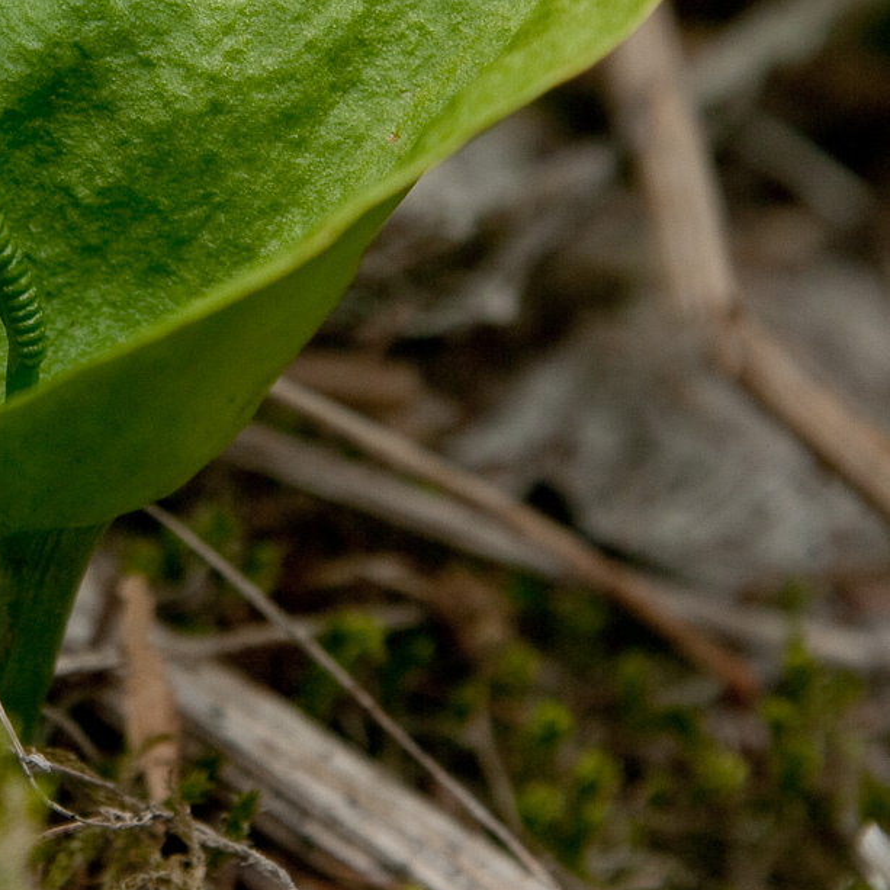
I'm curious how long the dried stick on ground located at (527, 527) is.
48 millimeters

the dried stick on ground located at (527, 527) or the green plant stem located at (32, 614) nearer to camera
the green plant stem

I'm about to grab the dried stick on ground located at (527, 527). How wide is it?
2 millimeters

